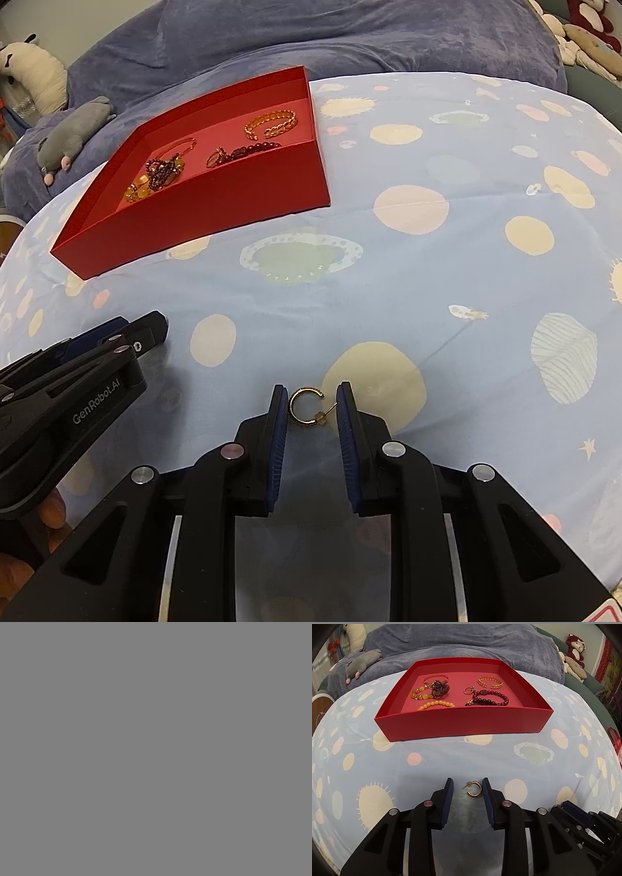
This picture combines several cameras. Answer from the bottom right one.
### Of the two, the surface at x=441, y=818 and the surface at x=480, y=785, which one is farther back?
It's the surface at x=480, y=785.

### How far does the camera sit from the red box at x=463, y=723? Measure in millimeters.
I'd say 139 millimetres.

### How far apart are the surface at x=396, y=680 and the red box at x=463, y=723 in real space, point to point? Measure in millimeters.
Straight line: 309 millimetres.

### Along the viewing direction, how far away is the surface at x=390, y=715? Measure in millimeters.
Depth: 110 millimetres.

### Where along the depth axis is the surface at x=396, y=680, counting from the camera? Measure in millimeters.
Estimated at 272 millimetres.

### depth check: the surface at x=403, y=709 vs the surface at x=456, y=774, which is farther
The surface at x=403, y=709 is further away.

